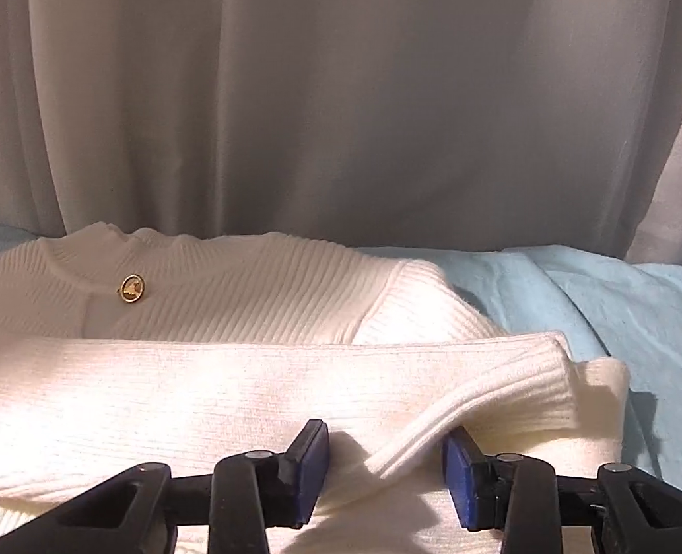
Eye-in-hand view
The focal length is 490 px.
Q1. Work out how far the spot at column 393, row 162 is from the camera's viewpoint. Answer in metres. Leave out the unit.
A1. 0.362

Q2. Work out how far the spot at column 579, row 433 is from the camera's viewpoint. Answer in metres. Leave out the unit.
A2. 0.134

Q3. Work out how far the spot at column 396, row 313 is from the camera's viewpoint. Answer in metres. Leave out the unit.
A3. 0.220

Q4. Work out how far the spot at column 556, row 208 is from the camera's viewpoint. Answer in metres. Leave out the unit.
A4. 0.361

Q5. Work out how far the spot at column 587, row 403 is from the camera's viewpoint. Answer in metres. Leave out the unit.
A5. 0.153

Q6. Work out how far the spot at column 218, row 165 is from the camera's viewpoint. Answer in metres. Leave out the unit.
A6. 0.378

